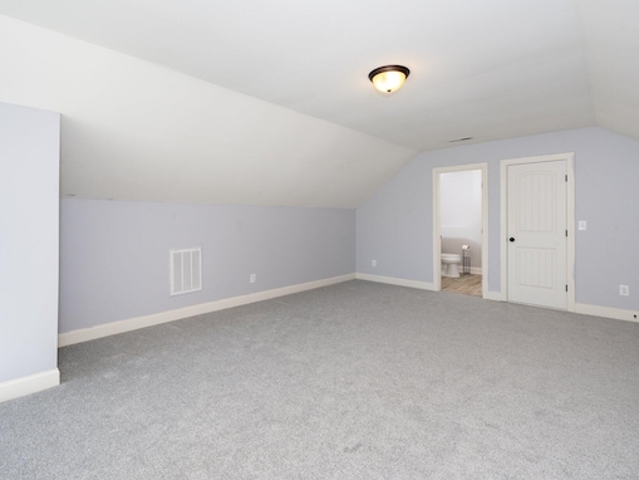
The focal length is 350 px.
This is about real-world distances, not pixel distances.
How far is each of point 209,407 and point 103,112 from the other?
241 cm

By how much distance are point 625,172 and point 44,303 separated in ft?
19.9

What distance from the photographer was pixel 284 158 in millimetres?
4410

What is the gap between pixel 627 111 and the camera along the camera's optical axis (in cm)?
331

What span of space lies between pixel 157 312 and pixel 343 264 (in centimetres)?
350

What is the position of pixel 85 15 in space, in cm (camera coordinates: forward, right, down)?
(201, -137, -131)

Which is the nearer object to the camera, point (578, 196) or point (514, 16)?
point (514, 16)

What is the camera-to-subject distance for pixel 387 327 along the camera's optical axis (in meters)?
3.98

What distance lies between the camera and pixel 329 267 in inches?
252

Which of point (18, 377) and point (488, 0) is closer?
point (488, 0)

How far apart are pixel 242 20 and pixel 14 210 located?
6.66 ft

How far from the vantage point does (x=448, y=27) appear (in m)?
2.15

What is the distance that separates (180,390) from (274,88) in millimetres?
2585

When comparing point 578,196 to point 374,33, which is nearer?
point 374,33

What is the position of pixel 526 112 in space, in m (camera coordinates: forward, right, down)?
(3.81, 2.28, -1.40)

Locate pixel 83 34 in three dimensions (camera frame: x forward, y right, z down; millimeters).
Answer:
(2212, -1521, -1324)

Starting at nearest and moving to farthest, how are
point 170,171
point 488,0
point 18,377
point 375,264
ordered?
1. point 488,0
2. point 18,377
3. point 170,171
4. point 375,264

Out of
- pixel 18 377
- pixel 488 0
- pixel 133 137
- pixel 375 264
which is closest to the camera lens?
pixel 488 0

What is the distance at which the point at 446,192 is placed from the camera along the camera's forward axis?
26.4 feet

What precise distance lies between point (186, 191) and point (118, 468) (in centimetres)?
300

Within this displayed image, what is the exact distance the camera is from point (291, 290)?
5.74 metres

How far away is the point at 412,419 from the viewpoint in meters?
2.19

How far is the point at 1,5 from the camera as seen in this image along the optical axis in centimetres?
191
